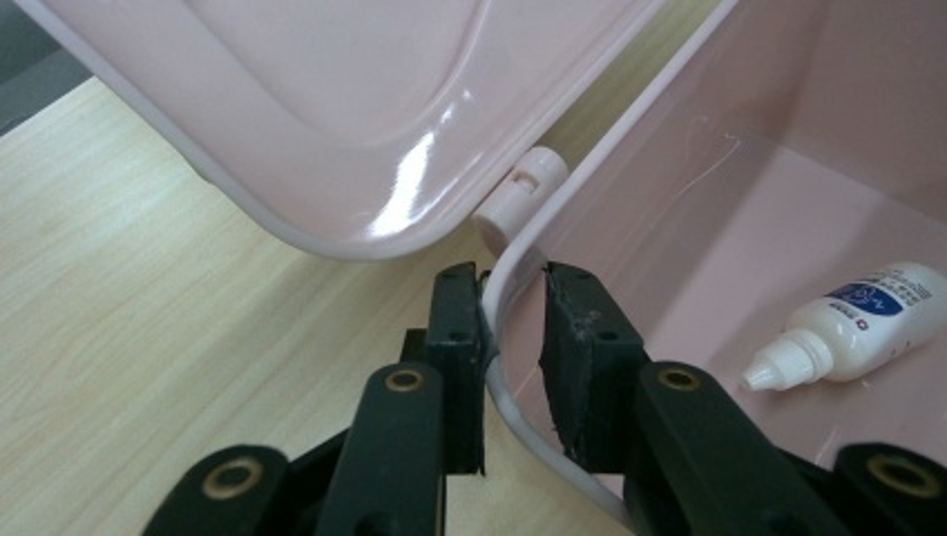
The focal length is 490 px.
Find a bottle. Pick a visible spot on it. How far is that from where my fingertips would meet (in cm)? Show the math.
Where the fingertips would meet: at (514, 300), depth ≈ 11.4 cm
Bottle: at (876, 318), depth ≈ 17.8 cm
Forward = object depth - fingertip depth = 17.8 - 11.4 = 6.4 cm
Right of the fingertips ≈ 14.0 cm
Down from the fingertips ≈ 1.1 cm
Total distance = √(forward² + right² + down²) = √(6.4² + 14.0² + 1.1²) = 15.4 cm
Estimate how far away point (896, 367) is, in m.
0.196
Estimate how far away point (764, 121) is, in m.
0.240
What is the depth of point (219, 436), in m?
0.200
